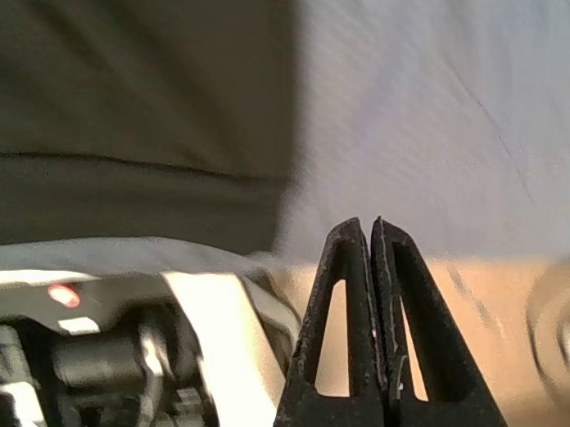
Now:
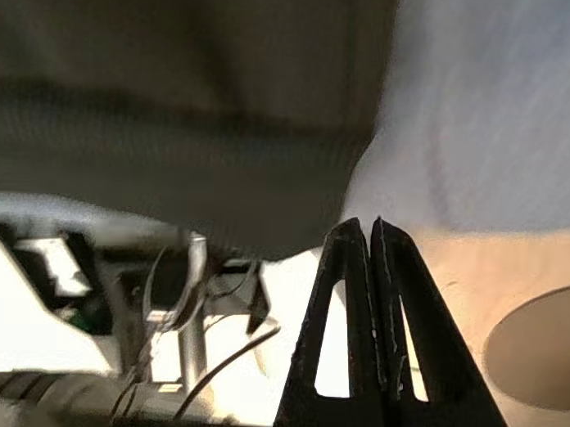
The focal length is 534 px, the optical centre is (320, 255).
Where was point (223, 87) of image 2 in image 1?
[236, 163]
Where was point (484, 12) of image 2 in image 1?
[334, 135]
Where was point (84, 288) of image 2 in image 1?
out of view
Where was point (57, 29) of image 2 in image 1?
[174, 140]
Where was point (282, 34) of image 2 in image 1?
[261, 141]
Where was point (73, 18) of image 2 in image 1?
[181, 135]
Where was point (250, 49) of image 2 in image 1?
[248, 147]
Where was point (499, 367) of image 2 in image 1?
out of view
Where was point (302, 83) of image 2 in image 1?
[268, 160]
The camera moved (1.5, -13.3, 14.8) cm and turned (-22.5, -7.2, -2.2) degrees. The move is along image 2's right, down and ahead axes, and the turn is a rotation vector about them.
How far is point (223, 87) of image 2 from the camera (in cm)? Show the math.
Same point in image 1: (236, 163)
Lens distortion: small
Without the rotation = (236, 163) rotated by (22.5, 7.2, 2.2) degrees = (305, -82)
Disparity in y = -82 − 87 = -169 px
Pixels from centre = -82 − 255 = -337 px
Depth = (focal length × move down − pixels from centre × move ahead) / disparity = (534 × (-13.3) − (-337) × 14.8) / (-169) = (-7102.2 − (-4987.6)) / (-169) = -2114.6 / (-169) = 12.5 cm
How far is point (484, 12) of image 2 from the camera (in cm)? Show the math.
Same point in image 1: (334, 135)
Lens distortion: small
Without the rotation = (334, 135) rotated by (22.5, 7.2, 2.2) degrees = (422, -123)
Disparity in y = -123 − 12 = -135 px
Pixels from centre = -123 − 255 = -378 px
Depth = (focal length × move down − pixels from centre × move ahead) / disparity = (534 × (-13.3) − (-378) × 14.8) / (-135) = (-7102.2 − (-5594.4)) / (-135) = -1507.8 / (-135) = 11.2 cm
